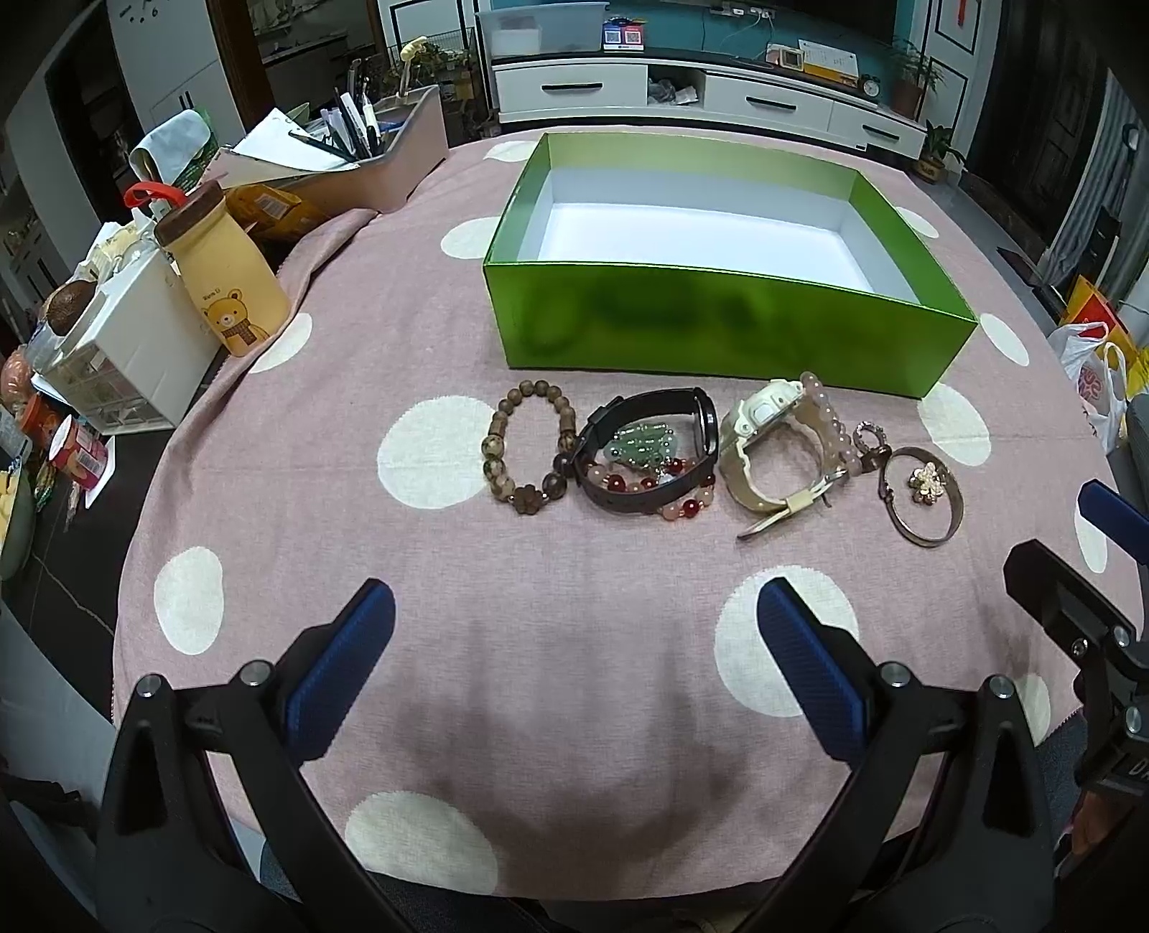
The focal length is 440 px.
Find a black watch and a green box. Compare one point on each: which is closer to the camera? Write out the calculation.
Black watch: pixel (620, 413), depth ~ 21.3 cm
Green box: pixel (636, 250), depth ~ 30.3 cm
Compare the depths: 21.3 < 30.3
Closer to the camera: black watch
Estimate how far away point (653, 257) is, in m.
0.297
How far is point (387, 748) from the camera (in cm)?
14.8
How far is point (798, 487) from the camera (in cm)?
20.2
